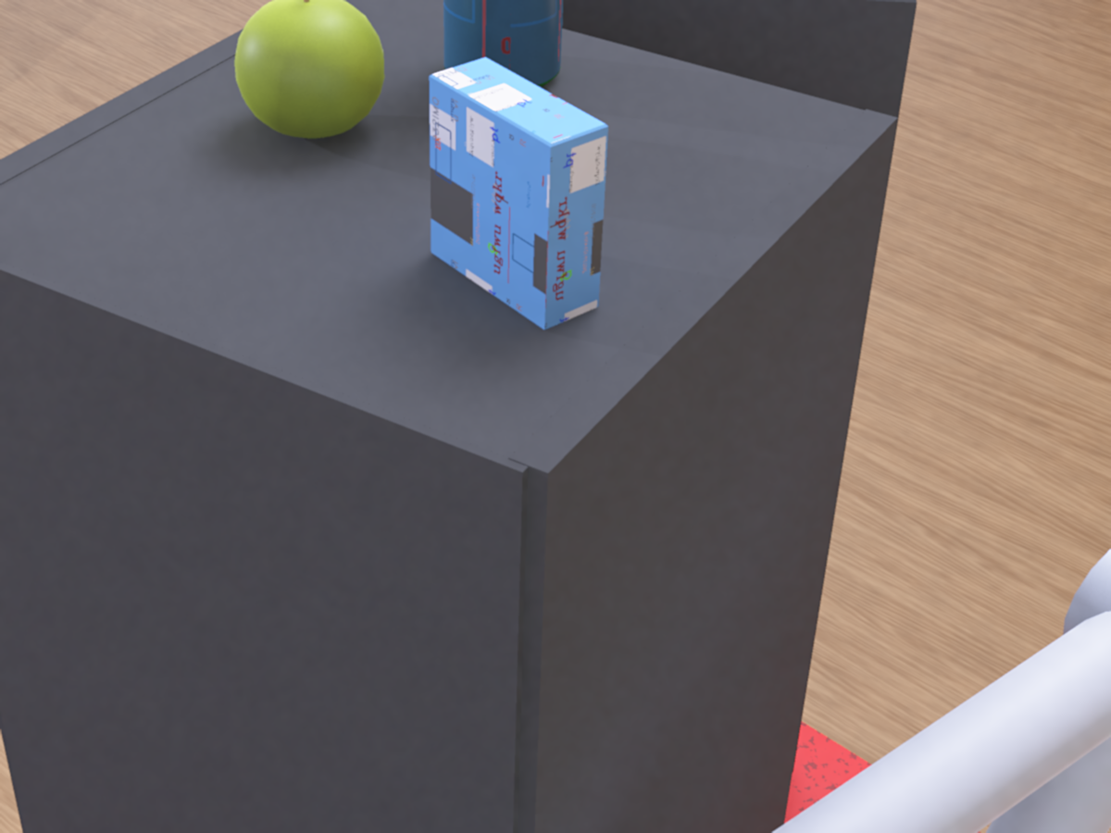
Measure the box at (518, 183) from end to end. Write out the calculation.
Real span ~ 8.4 cm
Endpoints: (518, 76), (518, 311)
Span in the image = 311 - 76 = 235 px
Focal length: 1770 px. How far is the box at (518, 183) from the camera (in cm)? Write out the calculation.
Distance from the camera = focal length * real span / span in the image = 1770 * 8.4 / 235 = 63.3 cm
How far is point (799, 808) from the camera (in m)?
1.201
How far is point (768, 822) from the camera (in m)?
1.018
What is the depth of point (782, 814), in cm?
104.4
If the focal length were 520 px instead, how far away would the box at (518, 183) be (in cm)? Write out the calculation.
Distance from the camera = focal length * real span / span in the image = 520 * 8.4 / 235 = 18.6 cm
